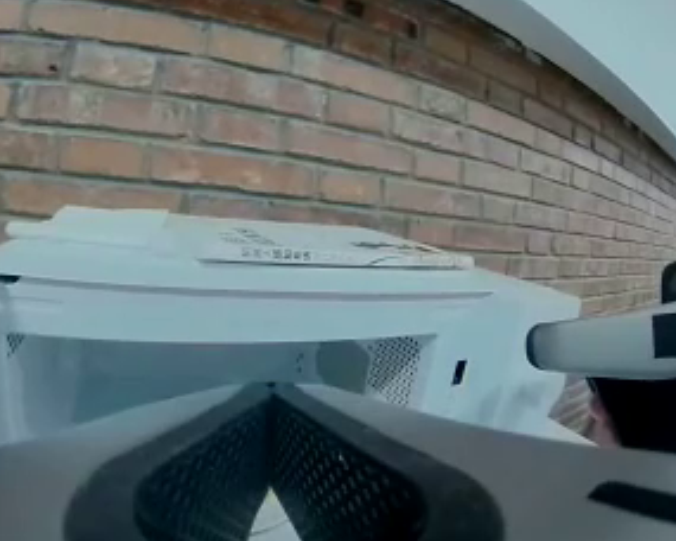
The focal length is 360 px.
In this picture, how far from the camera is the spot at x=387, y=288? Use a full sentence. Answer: Relative to the camera, the spot at x=387, y=288 sits at a depth of 23.7 cm.
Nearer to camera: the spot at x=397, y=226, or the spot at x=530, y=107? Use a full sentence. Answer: In the depth comparison of the spot at x=397, y=226 and the spot at x=530, y=107, the closer one is the spot at x=397, y=226.
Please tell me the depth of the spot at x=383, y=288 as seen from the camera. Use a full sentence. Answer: The estimated depth of the spot at x=383, y=288 from the camera is 23.6 cm.
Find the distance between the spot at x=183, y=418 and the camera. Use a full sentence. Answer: The spot at x=183, y=418 lies at roughly 8.6 cm from the camera.
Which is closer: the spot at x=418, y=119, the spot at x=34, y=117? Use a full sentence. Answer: Of the spot at x=418, y=119 and the spot at x=34, y=117, the camera is closer to the spot at x=34, y=117.
